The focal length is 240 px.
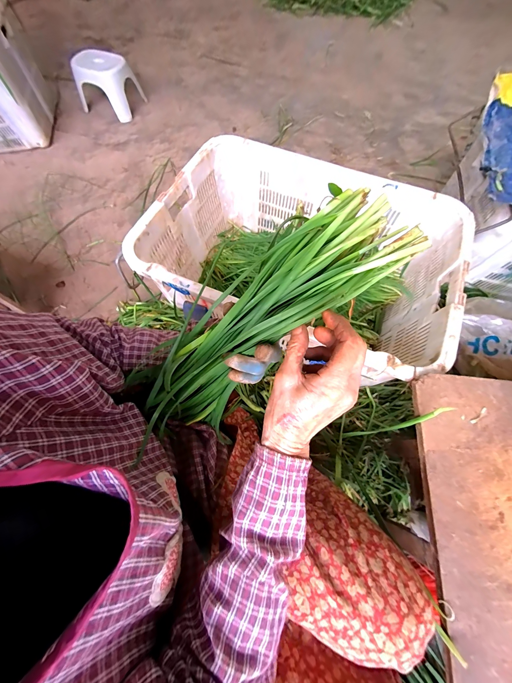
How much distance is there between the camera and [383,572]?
0.942ft

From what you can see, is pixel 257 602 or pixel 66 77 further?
pixel 66 77

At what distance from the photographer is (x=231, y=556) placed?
0.21 metres

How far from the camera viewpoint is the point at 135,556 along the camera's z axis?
0.19 m

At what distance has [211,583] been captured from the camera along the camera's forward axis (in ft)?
0.73

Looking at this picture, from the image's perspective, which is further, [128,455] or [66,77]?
[66,77]

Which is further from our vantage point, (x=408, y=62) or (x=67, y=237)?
(x=408, y=62)

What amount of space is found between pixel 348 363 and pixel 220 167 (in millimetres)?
726

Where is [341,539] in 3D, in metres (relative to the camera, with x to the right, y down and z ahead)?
(0.112, 0.258, 0.316)

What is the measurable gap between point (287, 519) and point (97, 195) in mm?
1383

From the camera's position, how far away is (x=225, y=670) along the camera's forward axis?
0.18 metres

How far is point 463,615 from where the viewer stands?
28.5 cm

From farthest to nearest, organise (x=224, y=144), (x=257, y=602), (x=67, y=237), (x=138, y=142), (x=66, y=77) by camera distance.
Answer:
(x=66, y=77) > (x=138, y=142) > (x=67, y=237) > (x=224, y=144) > (x=257, y=602)

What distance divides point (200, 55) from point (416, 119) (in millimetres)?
1375

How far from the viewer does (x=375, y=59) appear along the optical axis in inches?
58.24

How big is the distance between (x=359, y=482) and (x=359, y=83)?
2.01 meters

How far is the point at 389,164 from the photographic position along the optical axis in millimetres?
1141

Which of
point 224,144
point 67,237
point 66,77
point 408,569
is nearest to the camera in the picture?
point 408,569

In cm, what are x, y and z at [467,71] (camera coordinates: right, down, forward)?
(121.5, -155.4, 139.7)

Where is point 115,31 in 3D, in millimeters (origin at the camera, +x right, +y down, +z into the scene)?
(-851, -1872, 1469)

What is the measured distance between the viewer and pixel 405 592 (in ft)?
0.91

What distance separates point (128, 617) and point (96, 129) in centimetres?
185.2

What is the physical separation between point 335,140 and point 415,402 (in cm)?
139.8
